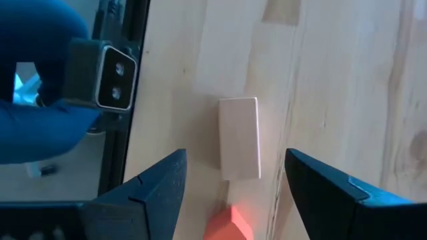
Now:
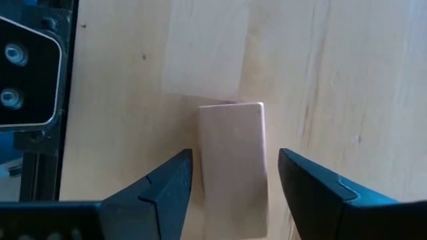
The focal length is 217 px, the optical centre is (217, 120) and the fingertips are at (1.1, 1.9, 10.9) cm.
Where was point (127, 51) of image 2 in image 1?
[173, 67]
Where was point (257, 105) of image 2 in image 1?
[253, 99]
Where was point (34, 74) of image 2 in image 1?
[124, 80]
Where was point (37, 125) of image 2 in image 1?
[123, 110]
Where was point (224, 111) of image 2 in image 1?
[233, 101]
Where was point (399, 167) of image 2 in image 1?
[352, 146]
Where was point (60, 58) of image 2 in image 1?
[135, 72]
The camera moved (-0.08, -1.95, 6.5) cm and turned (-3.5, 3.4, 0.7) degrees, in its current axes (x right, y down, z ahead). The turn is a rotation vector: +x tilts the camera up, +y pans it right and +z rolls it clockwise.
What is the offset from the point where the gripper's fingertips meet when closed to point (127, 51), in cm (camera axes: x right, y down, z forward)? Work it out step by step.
Same point in image 1: (173, 67)
Lens distortion: small
Without the rotation = (173, 67) rotated by (3.5, -3.4, -0.7) degrees = (158, 52)
Shift in x = 158 − 127 = 31 px
Pixels from centre = 158 − 217 = -59 px
Depth = (focal length × move right − pixels from centre × move ahead) / shift = (217 × (-0.08) − (-59) × 6.5) / 31 = (-17.36 − (-383.5)) / 31 = 366.14 / 31 = 11.8 cm
Right of the camera = (x − centre x) × depth / focal length = (127 − 217) × 11.8 / 217 = -4.9 cm
Down from the camera = (y − centre y) × depth / focal length = (51 − 120) × 11.8 / 217 = -3.8 cm
From the fingertips = (right, down, depth) − fingertips = (-4.9, -3.8, 11.8) − (1.1, 1.9, 10.9) = (-6.0, -5.7, 0.9) cm
Between the fingers? no
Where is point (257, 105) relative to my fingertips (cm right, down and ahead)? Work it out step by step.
Same point in image 1: (253, 99)
Lens distortion: small
Without the rotation = (253, 99) rotated by (3.5, -3.4, -0.7) degrees = (240, 85)
Shift in y = 85 − 105 = -20 px
Pixels from centre = 85 − 120 = -35 px
Depth = (focal length × move down − pixels from centre × move ahead) / shift = (217 × (-1.95) − (-35) × 6.5) / (-20) = (-423.15 − (-227.5)) / (-20) = -195.65 / (-20) = 9.8 cm
Right of the camera = (x − centre x) × depth / focal length = (257 − 217) × 9.8 / 217 = 1.8 cm
Down from the camera = (y − centre y) × depth / focal length = (105 − 120) × 9.8 / 217 = -0.7 cm
From the fingertips = (right, down, depth) − fingertips = (1.8, -0.7, 9.8) − (1.1, 1.9, 10.9) = (0.7, -2.6, -1.1) cm
Between the fingers? no
